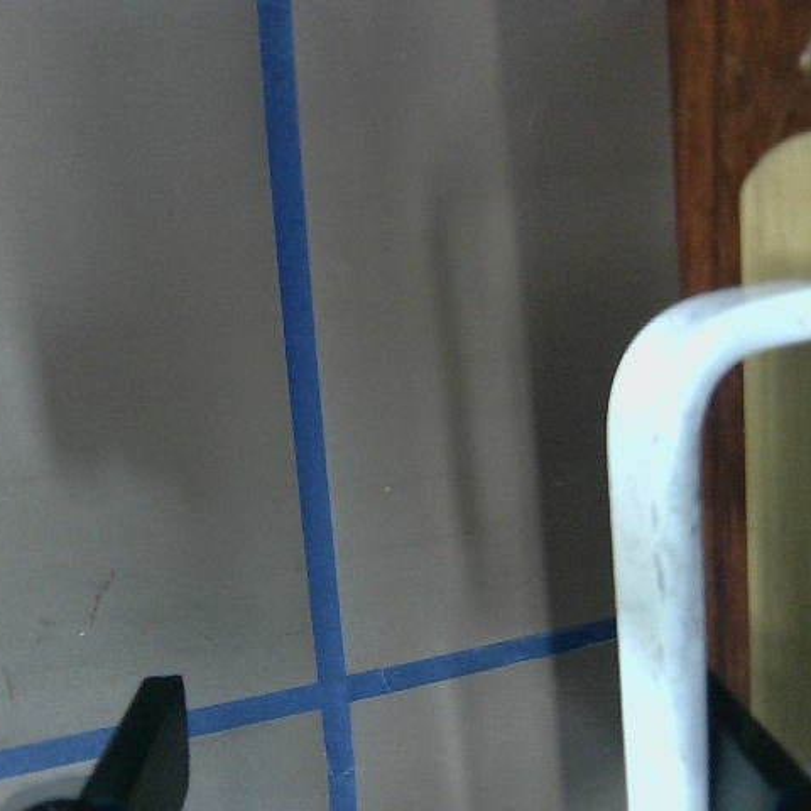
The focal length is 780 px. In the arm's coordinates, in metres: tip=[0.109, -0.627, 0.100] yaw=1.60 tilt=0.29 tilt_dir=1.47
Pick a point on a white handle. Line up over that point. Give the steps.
White handle: pixel (674, 364)
Going straight down, the gripper lands at: (306, 537)
Offset right in the image ≈ 0.031 m
Offset up in the image ≈ 0.068 m
Image right, in the arm's axes = (cos(yaw), sin(yaw)) = (cos(1.60), sin(1.60)) = (-0.029, 1.000)
Image up, in the arm's axes = (-sin(yaw), cos(yaw)) = (-1.000, -0.029)
Move = offset right × image right + offset up × image up = 0.031 × (-0.029, 1.000) + 0.068 × (-1.000, -0.029) = (-0.069, 0.029) m
Goal = tip + move = (0.109, -0.627) + (-0.069, 0.029) = (0.040, -0.598) m
Distance to move = √((-0.069)² + 0.029²) = 0.075 m
Lined up before the move (within 0.02 m)? 0.075 ≥ 0.02, so no
